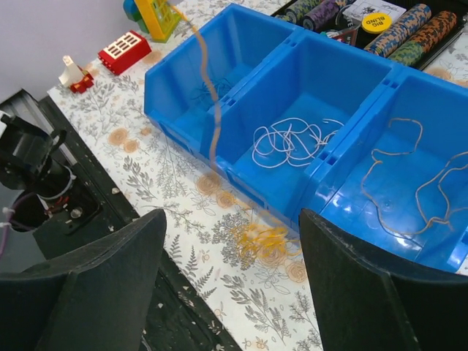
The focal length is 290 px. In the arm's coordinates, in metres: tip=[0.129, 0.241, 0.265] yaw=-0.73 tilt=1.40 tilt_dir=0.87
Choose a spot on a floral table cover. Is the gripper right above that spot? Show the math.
Floral table cover: at (260, 299)
Spot straight below the gripper: (270, 291)
Offset right in the picture ≈ -0.013 m
Offset up in the picture ≈ -0.009 m
Picture right, in the arm's axes = (cos(yaw), sin(yaw)) = (cos(-0.73), sin(-0.73)) = (0.745, -0.667)
Picture up, in the arm's axes = (-sin(yaw), cos(yaw)) = (0.667, 0.745)
Move = offset right · picture right + offset up · picture up = -0.013 · (0.745, -0.667) + (-0.009) · (0.667, 0.745) = (-0.016, 0.002) m
Target = tip + move = (0.129, 0.241) + (-0.016, 0.002) = (0.113, 0.243) m
Length of the move = √((-0.016)² + 0.002²) = 0.016 m
Lined up (within 0.02 m)? 0.016 < 0.02, so yes
